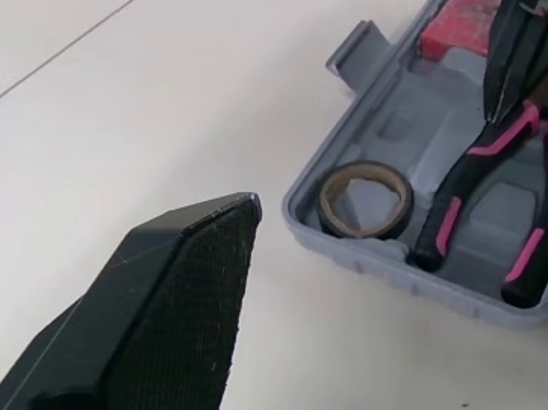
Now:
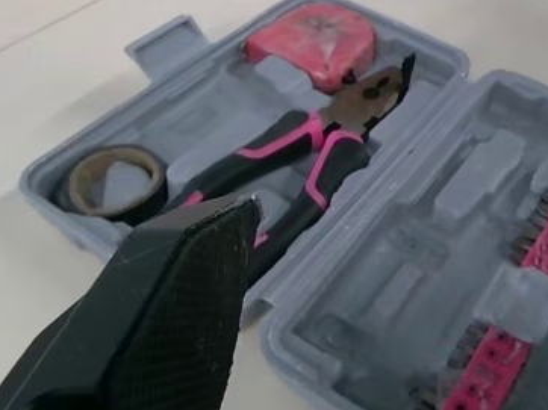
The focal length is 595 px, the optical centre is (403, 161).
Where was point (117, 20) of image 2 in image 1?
out of view
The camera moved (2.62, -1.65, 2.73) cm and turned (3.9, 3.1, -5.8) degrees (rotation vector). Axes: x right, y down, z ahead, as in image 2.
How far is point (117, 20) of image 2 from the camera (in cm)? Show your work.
Same point in image 1: out of view, so can't triangulate
Estimated depth: about 35.3 cm
